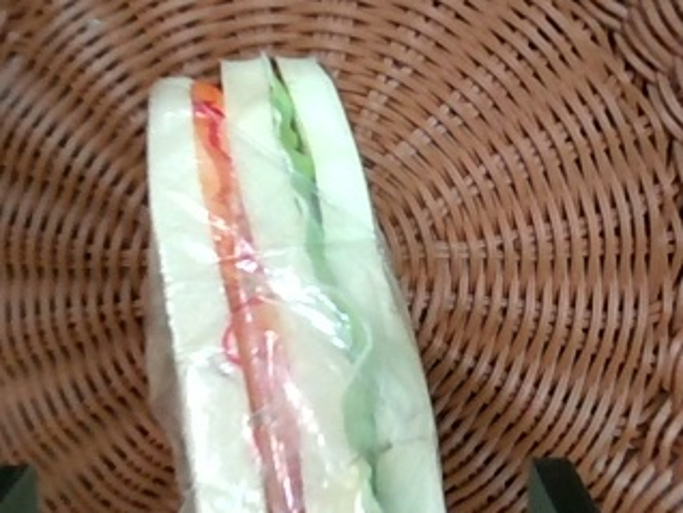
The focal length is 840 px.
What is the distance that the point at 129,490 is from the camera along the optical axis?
0.257 metres

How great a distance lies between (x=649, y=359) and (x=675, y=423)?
18 mm

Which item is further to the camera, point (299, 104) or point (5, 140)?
point (5, 140)

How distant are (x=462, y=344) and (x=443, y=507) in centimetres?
9.1

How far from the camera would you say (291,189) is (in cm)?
18.3

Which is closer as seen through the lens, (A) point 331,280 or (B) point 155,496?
(A) point 331,280

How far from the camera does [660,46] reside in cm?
21.7

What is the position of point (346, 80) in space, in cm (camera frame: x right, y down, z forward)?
(0.2, -5.1, 23.7)

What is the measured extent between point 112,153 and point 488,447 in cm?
14.1

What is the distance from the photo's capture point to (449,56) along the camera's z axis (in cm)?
23.4

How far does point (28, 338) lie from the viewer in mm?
253

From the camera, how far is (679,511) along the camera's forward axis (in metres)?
0.231

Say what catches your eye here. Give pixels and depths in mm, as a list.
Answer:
- reddish-brown wicker basket [654,71]: 225 mm
- wrapped triangular sandwich [291,393]: 164 mm

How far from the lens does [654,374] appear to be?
0.800 ft

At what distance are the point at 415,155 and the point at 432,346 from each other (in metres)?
0.057

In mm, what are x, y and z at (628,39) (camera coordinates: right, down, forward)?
(79, -60, 223)

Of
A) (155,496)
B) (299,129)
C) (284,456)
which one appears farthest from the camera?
(155,496)

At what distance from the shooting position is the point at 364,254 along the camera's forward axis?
7.23 inches
